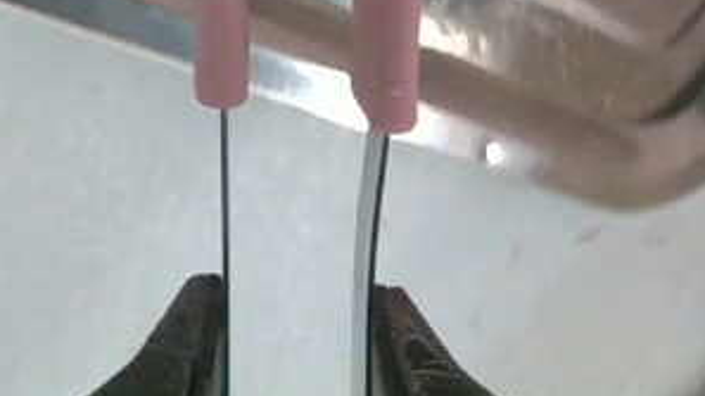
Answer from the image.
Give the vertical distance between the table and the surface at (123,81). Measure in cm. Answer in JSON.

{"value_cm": 0.0}

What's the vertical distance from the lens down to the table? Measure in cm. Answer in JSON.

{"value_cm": 17.6}

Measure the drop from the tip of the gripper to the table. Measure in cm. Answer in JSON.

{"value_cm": 8.1}

